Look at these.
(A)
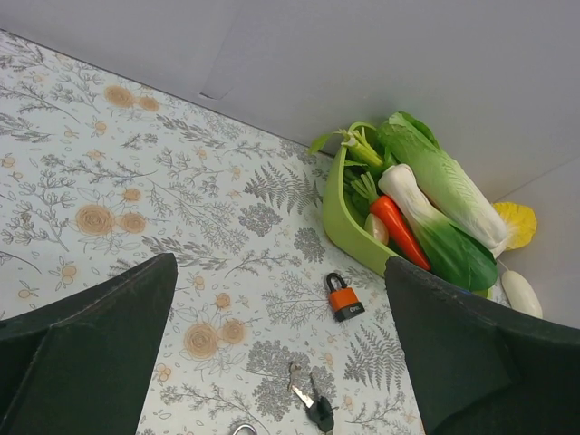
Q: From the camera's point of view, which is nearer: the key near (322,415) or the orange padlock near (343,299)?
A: The key
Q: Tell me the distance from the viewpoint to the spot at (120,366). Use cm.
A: Approx. 10.1 cm
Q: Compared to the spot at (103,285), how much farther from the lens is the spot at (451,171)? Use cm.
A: Approx. 50.1 cm
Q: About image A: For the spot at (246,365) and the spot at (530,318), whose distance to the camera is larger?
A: The spot at (246,365)
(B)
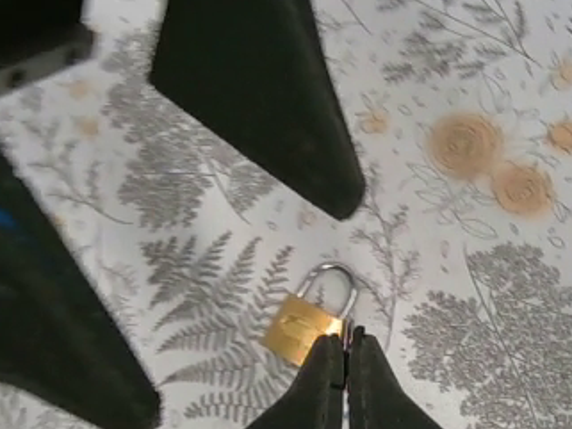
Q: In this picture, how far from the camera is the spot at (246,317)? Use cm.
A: Approx. 37.9 cm
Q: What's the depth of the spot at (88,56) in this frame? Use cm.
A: Approx. 20.5 cm
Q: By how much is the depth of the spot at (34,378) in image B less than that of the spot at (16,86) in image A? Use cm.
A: 29.4 cm
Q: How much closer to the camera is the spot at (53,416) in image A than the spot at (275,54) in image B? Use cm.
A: 11.6 cm
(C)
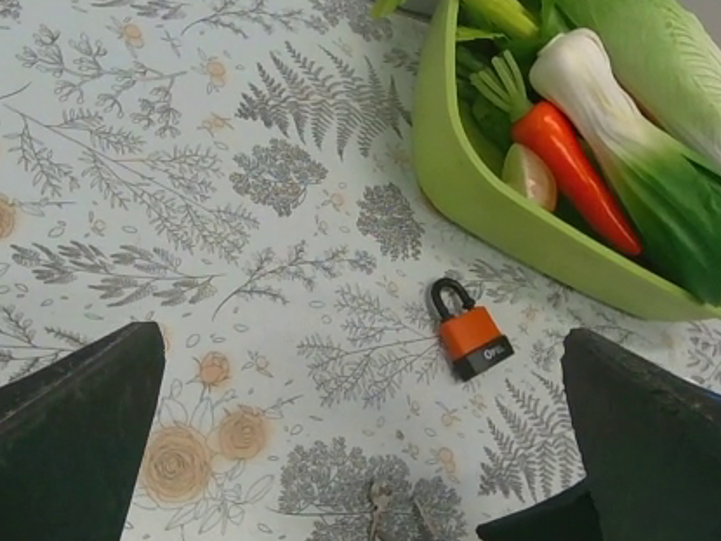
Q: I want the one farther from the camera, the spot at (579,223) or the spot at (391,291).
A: The spot at (579,223)
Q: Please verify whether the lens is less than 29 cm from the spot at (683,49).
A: No
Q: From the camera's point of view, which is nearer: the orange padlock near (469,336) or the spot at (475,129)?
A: The orange padlock near (469,336)
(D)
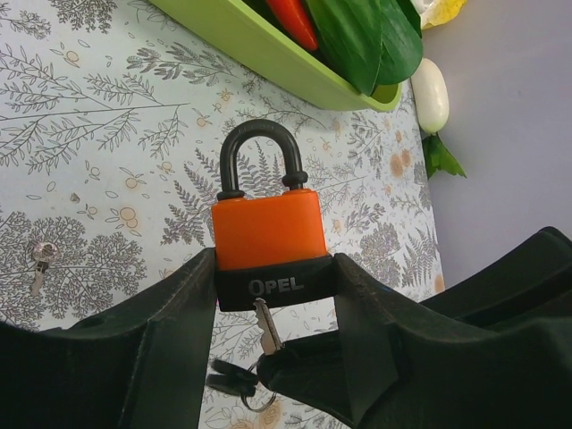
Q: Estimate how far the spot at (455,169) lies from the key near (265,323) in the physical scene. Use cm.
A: Approx. 58.3 cm
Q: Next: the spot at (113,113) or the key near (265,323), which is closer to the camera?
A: The key near (265,323)
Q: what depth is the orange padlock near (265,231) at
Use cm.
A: Approx. 13.0 cm
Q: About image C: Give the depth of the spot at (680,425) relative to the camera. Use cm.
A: Approx. 9.3 cm
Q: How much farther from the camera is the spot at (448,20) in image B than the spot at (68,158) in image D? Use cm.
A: 16.9 cm
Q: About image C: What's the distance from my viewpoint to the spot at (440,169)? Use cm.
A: Approx. 48.1 cm
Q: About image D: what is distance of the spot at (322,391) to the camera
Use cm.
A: Approx. 13.9 cm
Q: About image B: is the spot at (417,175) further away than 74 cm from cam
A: No
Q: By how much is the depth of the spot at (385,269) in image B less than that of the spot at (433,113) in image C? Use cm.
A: 11.0 cm
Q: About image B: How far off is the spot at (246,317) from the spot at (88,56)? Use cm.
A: Approx. 20.4 cm
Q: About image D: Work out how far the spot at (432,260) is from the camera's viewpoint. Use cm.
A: Approx. 62.2 cm
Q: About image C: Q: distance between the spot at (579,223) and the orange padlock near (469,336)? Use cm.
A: Approx. 16.2 cm
